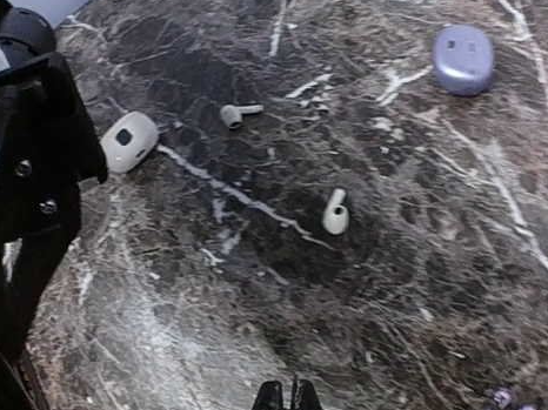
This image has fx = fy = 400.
(1) the surface at x=547, y=401 vs the surface at x=454, y=98, which is further away
Solution: surface at x=454, y=98
(2) whats closer to the camera the surface at x=228, y=284 or the surface at x=71, y=172
Solution: surface at x=71, y=172
(3) Which of the surface at x=52, y=94 and the surface at x=295, y=261 is at the front, depth-wise?
Solution: surface at x=52, y=94
(4) how far apart the surface at x=454, y=98 and the surface at x=295, y=261
Report lengths in millimetres. A rough figure will do. Digits only.
Solution: 165
